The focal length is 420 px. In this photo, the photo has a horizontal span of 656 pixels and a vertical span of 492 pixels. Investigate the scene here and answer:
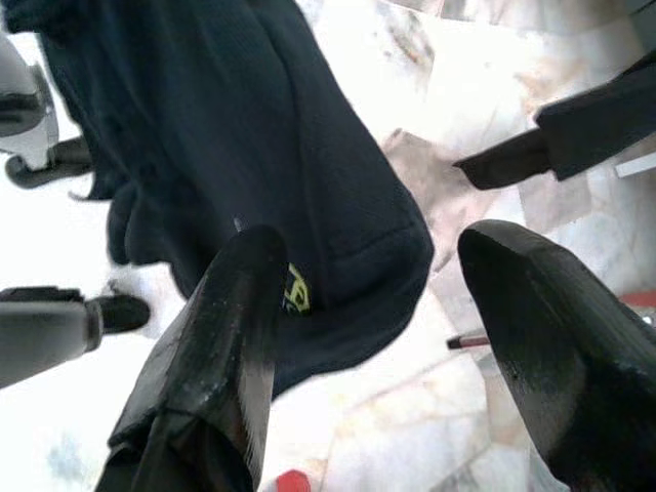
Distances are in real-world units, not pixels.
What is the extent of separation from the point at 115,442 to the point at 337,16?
1.06m

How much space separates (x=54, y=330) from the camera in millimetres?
390

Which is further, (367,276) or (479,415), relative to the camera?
(479,415)

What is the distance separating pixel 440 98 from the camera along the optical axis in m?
1.00

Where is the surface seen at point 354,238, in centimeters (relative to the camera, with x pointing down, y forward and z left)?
(-0.1, 9.9, -0.6)

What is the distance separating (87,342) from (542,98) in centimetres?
115.9

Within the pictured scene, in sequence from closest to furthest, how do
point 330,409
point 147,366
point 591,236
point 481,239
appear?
1. point 147,366
2. point 481,239
3. point 330,409
4. point 591,236

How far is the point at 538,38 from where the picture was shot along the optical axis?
1121 mm

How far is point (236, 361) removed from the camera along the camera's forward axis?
0.188 feet

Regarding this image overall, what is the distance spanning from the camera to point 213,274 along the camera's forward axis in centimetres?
7.3

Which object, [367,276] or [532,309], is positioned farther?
[367,276]

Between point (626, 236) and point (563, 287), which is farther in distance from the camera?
point (626, 236)

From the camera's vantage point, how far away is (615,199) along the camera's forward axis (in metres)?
1.10

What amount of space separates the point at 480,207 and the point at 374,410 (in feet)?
1.72

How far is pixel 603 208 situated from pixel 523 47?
47.7cm

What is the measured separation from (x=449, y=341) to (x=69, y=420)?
0.75 meters

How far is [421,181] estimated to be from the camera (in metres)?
0.96

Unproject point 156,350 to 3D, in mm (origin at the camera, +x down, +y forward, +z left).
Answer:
(17, 64, 27)

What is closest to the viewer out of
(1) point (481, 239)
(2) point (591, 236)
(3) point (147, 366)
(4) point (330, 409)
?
(3) point (147, 366)

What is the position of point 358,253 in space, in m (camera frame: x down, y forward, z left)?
(0.003, 0.098, -0.007)

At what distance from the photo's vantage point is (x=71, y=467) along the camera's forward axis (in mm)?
684

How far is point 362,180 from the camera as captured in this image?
0.10 metres

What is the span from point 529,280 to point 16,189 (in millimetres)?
872
